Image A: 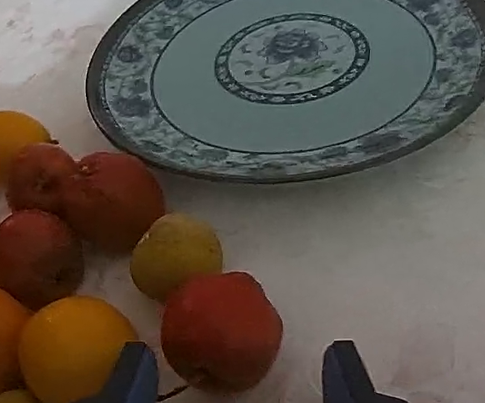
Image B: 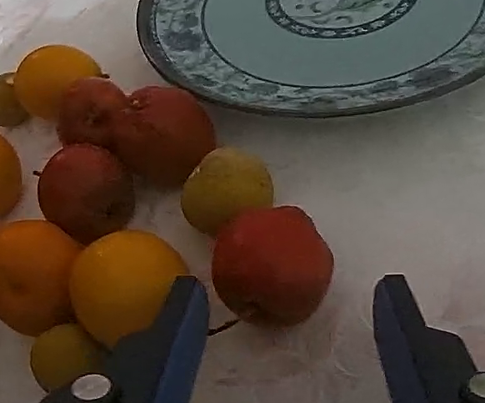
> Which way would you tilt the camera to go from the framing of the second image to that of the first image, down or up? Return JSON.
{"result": "up"}
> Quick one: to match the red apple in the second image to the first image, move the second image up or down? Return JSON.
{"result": "down"}
